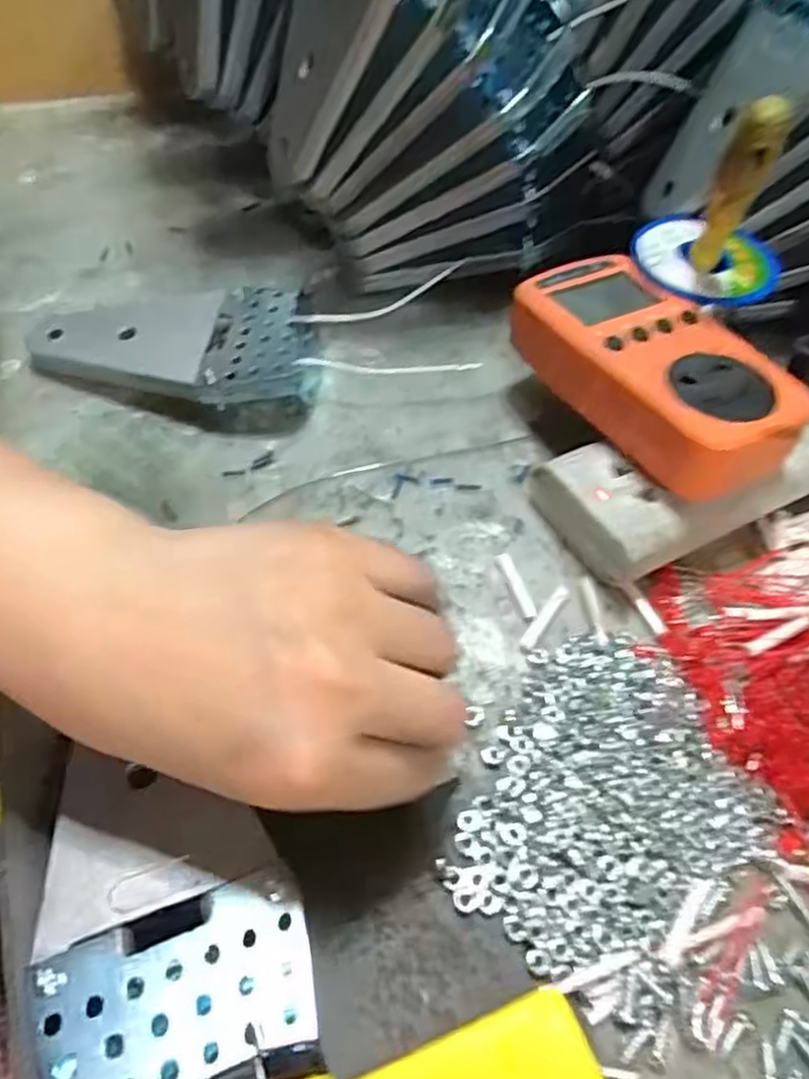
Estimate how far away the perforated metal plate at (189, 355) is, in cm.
34.9
